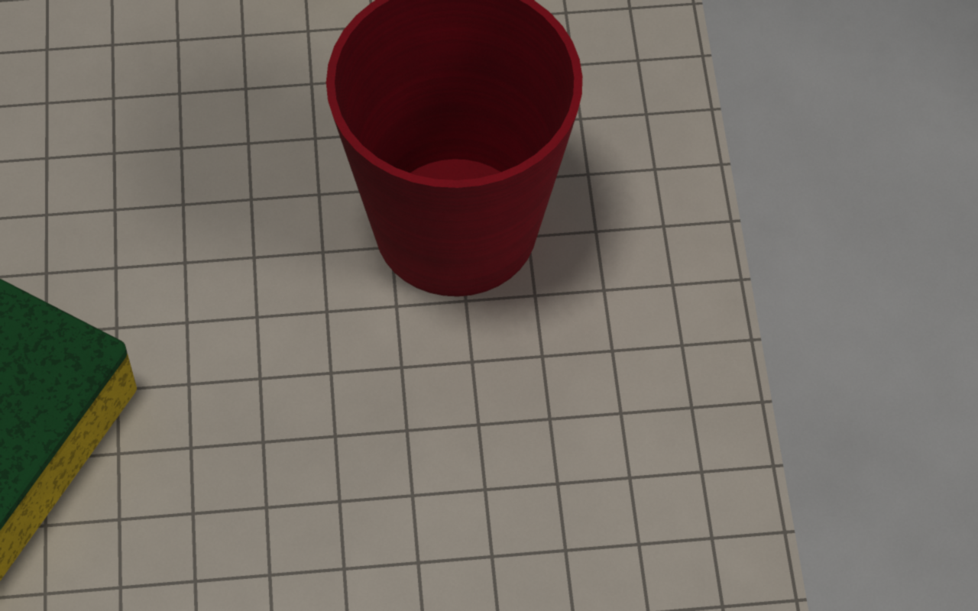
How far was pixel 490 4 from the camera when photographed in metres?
0.811

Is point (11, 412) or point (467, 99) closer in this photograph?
point (11, 412)

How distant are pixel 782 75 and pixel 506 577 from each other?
0.798 feet

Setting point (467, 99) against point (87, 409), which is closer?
point (87, 409)

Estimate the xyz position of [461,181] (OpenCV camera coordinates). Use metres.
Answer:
(-0.009, -0.042, 0.764)

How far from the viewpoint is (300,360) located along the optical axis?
0.839 metres

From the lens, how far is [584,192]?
0.876 meters

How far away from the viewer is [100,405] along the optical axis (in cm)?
80.5

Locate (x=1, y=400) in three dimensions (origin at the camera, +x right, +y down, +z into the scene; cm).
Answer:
(-17.0, 3.3, 79.2)

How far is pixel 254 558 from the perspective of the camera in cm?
80.0

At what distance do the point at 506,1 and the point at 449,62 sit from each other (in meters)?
0.041

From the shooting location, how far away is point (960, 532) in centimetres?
80.8

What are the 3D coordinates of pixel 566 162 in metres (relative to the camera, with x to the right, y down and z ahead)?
(0.030, -0.056, 0.883)

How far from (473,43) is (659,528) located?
0.616 ft

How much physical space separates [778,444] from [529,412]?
9.1 centimetres

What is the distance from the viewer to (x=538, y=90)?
82.6 cm

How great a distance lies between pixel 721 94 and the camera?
35.47 inches

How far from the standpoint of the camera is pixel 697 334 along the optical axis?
0.846 metres

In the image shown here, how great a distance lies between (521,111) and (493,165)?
1.54 inches

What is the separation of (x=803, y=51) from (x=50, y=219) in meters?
0.305
